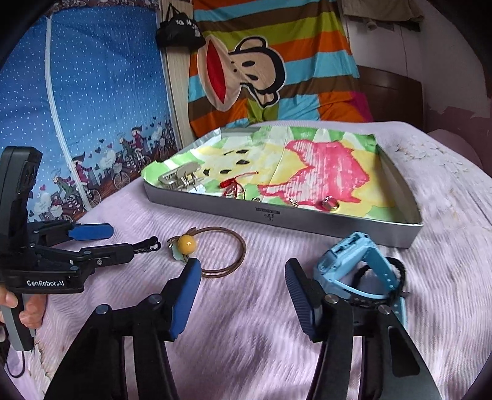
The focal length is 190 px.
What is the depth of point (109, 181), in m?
0.72
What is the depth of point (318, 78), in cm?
97.8
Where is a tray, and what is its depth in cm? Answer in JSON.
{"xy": [339, 225], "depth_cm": 15.3}
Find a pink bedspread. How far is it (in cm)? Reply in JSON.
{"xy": [243, 345], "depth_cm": 11.4}
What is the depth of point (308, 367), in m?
0.09
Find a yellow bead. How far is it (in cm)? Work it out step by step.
Pixel: (187, 245)
Opposite edges: (186, 234), (186, 255)
Apparent size = 255 − 234 = 21 px
Real size ≈ 1.9 cm
Distance = focal length × real size ÷ apparent size = 190 × 1.9 ÷ 21 = 17.2 cm
